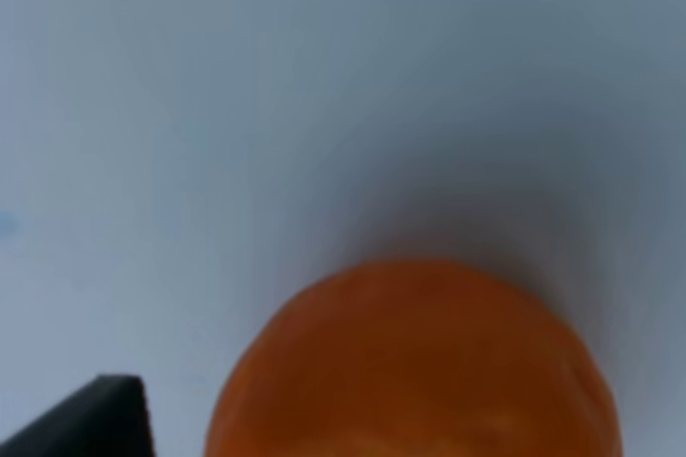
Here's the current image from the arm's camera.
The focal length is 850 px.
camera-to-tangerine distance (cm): 13.0
